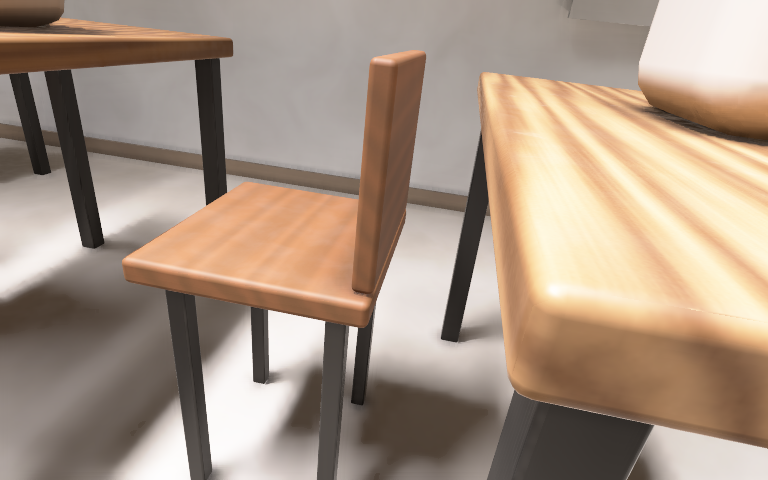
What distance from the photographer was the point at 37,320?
1.161 m

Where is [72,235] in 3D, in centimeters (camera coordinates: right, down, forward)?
(-112.9, -1.6, 158.7)

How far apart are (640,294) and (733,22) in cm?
43.6

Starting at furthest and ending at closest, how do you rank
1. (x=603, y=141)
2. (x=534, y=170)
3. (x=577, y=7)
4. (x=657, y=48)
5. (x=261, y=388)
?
(x=577, y=7), (x=261, y=388), (x=657, y=48), (x=603, y=141), (x=534, y=170)

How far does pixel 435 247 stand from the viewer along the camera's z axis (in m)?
1.806

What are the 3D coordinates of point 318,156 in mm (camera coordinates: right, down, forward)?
(-335, -428, 2244)

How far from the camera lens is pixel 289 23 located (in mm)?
2005

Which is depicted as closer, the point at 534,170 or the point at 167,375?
the point at 534,170

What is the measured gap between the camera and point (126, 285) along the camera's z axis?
1.344m

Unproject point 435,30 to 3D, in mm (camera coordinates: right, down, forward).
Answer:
(224, -913, 1909)

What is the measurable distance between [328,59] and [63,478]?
1.810 metres

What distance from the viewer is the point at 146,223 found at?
173.4 centimetres

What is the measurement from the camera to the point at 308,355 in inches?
45.12

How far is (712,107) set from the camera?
44.6cm

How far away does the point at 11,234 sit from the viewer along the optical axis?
61.00 inches

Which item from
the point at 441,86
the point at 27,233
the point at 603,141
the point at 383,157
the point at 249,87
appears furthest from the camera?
the point at 249,87

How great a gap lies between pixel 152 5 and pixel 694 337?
2556mm

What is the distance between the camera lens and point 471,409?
1036 mm

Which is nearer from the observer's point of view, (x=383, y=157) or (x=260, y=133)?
(x=383, y=157)

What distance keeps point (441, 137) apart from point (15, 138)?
241.9 centimetres

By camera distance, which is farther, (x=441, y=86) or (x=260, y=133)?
(x=260, y=133)

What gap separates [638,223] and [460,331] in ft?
3.786

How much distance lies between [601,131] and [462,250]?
0.731 m
